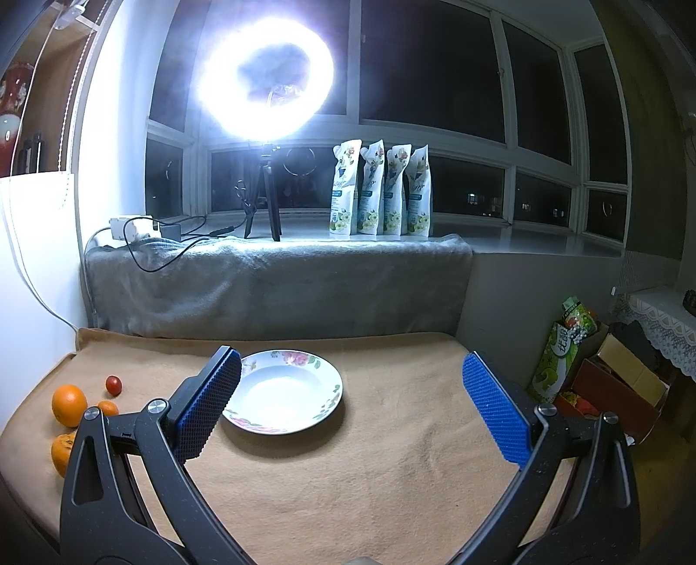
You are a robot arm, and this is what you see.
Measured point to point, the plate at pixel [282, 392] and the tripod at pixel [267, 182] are 39.0 centimeters apart.
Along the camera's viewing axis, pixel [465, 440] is 26.9 centimeters out.
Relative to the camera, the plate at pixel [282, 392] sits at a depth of 35.9 centimeters.
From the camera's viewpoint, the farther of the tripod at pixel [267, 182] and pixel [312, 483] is the tripod at pixel [267, 182].
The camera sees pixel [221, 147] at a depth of 98.7 centimeters.
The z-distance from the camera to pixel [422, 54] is 93.0 centimeters.
